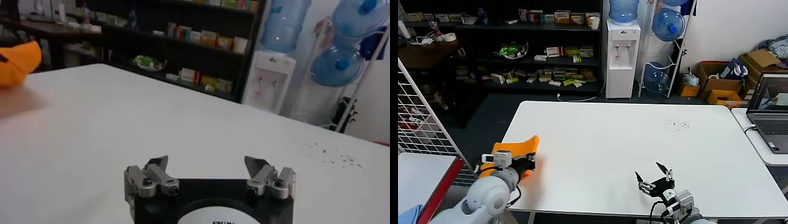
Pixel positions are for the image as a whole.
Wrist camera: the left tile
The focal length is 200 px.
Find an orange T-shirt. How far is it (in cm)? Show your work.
Position in the image: (18, 59)
Endpoints: (20, 44), (20, 84)
Apparent span = 84 - 44 = 40 px
Actual span ≈ 8.3 cm
Distance from the camera = focal length * actual span / apparent span = 200 * 8.3 / 40 = 41.5 cm
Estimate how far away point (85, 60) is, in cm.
259.4
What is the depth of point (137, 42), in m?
2.224
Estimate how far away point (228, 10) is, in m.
1.590
